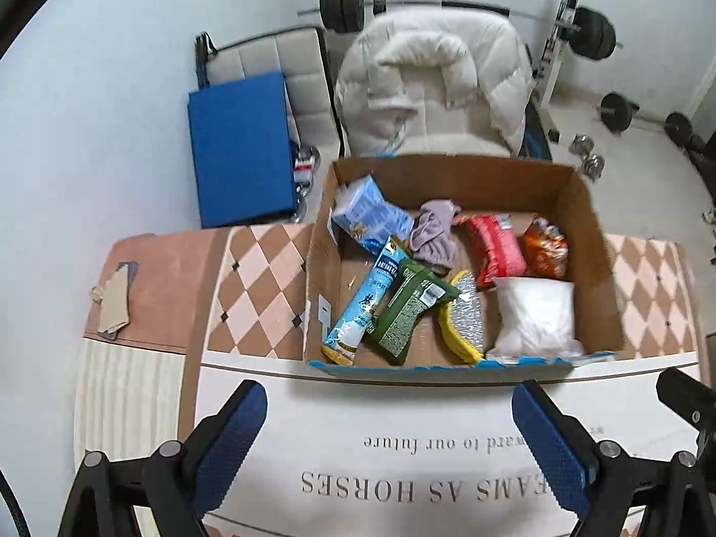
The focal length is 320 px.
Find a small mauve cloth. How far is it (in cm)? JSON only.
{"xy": [433, 238], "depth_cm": 42.8}
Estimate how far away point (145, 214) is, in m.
0.639
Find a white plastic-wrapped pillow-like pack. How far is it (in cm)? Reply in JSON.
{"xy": [536, 315], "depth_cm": 35.8}
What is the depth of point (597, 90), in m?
1.647
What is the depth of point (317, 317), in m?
0.356
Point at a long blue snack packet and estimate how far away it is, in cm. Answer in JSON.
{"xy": [368, 303], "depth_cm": 39.6}
